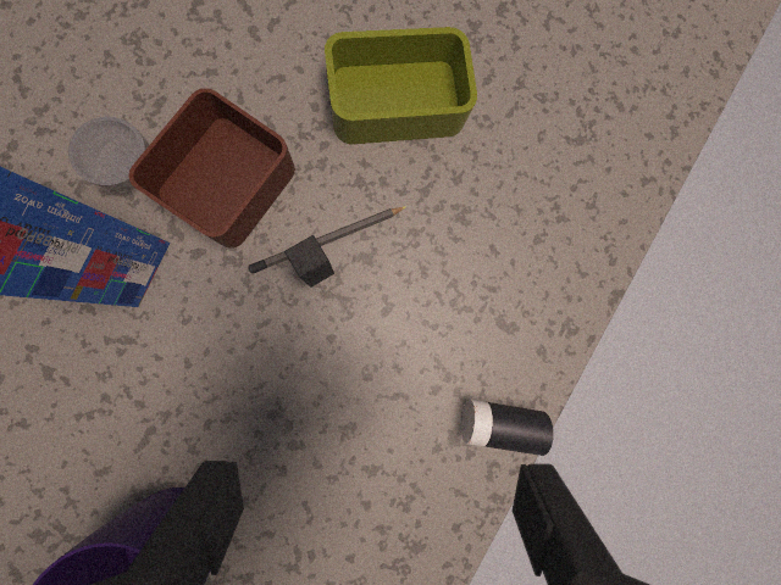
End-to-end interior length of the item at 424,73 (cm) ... 10.3 centimetres
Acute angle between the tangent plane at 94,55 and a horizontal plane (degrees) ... 0°
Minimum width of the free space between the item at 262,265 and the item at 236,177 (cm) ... 1.9 centimetres
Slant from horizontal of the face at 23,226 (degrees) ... 90°
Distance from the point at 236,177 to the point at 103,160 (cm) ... 10.2 centimetres
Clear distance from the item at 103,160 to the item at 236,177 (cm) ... 0.5 centimetres
